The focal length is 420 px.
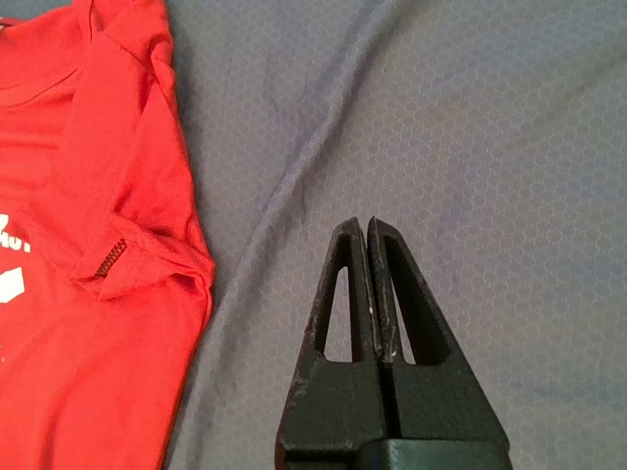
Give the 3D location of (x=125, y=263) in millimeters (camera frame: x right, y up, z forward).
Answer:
(-128, -19, 291)

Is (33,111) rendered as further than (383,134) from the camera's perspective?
Yes

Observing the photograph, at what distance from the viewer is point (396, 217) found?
0.880ft

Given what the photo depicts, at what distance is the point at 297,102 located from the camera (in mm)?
292

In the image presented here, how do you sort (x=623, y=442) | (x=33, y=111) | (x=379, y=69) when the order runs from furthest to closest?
(x=33, y=111)
(x=379, y=69)
(x=623, y=442)

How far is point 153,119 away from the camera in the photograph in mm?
297

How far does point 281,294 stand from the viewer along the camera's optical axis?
0.279 m

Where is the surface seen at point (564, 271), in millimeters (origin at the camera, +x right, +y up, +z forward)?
(146, -21, 239)

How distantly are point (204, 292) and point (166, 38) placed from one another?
7.39 inches

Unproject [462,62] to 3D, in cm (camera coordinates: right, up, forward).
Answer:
(9.5, 11.1, 26.5)

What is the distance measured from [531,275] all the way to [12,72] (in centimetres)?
42.2

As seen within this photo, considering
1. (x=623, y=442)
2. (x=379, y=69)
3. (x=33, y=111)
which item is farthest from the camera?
(x=33, y=111)

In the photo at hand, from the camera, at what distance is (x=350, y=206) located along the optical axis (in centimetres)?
27.5

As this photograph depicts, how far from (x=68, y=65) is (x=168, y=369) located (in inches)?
9.77

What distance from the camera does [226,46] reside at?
31.4 centimetres

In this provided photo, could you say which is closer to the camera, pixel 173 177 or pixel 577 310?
pixel 577 310

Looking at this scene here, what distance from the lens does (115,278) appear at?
0.962 feet

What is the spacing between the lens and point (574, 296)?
23.6cm

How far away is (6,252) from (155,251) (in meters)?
0.156

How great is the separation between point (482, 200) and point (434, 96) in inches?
2.90

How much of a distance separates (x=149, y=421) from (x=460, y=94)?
0.301 metres

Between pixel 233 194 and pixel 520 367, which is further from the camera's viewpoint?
pixel 233 194

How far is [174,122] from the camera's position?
297 millimetres
